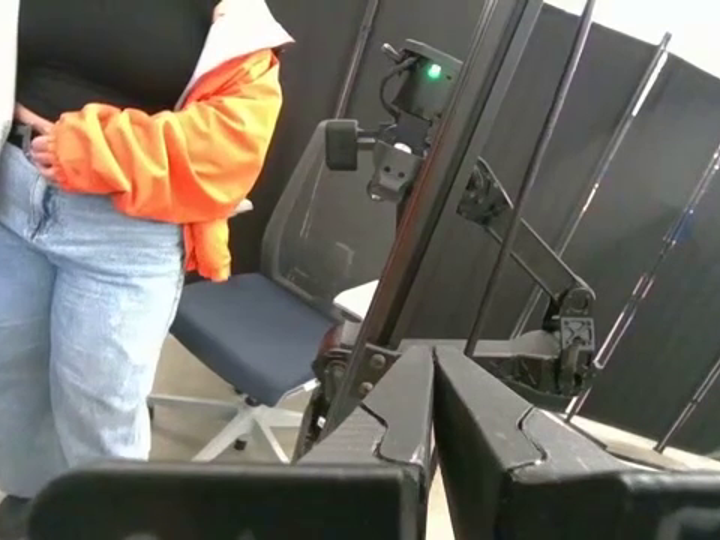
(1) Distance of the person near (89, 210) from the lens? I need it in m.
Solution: 0.846 m
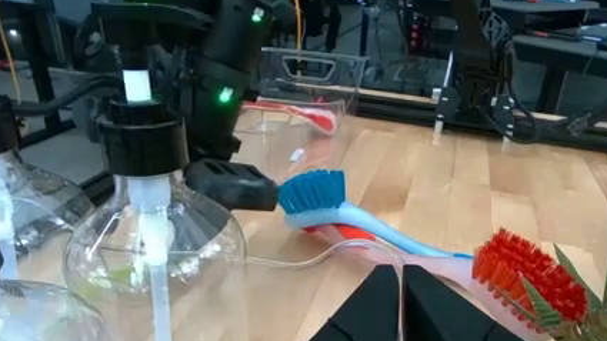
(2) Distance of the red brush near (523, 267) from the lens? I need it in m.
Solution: 0.246 m
